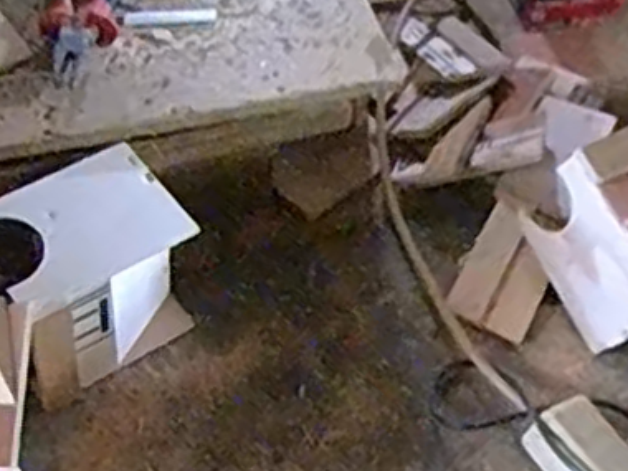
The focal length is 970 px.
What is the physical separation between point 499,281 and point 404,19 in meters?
0.343

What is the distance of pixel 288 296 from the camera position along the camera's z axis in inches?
33.93

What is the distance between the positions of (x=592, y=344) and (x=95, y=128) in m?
0.458

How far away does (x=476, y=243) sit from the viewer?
91.1cm

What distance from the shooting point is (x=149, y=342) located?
831 millimetres

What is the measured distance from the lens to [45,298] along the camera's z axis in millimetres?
678

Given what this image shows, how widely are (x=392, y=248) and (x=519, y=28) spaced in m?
0.353

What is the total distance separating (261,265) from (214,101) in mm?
170

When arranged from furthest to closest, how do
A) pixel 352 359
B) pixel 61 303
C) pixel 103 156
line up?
pixel 352 359
pixel 103 156
pixel 61 303

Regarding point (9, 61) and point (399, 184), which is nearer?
point (9, 61)

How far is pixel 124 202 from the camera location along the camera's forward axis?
0.722 metres

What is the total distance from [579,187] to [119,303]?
1.228 ft

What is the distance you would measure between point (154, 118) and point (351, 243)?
23.0cm

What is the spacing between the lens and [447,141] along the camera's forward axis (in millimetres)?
969

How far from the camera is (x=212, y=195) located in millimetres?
865

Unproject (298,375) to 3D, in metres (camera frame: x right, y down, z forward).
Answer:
(-0.014, 0.119, 0.822)

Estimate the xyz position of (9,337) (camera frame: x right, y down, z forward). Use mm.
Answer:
(-213, 71, 654)

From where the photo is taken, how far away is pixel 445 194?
93.1 cm

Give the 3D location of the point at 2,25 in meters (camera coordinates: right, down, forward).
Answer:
(-0.263, -0.177, 0.810)

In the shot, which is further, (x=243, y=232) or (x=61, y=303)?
(x=243, y=232)

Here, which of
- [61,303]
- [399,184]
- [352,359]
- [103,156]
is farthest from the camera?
[399,184]

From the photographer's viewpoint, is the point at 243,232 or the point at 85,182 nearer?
the point at 85,182

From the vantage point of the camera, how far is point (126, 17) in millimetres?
831
